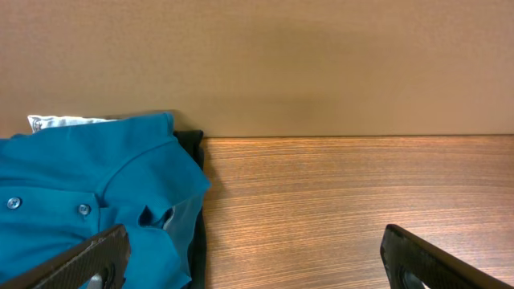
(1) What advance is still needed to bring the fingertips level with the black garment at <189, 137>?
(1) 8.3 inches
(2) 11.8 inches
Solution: (2) 11.8 inches
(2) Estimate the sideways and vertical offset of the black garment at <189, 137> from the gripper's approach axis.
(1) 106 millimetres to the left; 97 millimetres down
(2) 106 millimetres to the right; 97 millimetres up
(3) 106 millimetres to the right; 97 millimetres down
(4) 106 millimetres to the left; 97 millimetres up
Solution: (1) 106 millimetres to the left; 97 millimetres down
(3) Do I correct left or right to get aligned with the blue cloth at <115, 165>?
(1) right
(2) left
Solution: (2) left
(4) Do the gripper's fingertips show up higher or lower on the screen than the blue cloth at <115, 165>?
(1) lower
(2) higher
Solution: (1) lower
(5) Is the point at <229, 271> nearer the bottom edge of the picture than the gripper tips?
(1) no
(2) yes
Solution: (2) yes
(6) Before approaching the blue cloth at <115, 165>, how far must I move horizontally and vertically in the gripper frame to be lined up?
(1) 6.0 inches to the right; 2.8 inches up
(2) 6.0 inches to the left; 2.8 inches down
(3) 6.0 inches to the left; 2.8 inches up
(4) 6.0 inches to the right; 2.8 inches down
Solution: (2) 6.0 inches to the left; 2.8 inches down
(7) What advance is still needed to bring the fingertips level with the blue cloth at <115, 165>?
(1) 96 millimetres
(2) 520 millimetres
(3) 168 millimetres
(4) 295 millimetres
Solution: (3) 168 millimetres
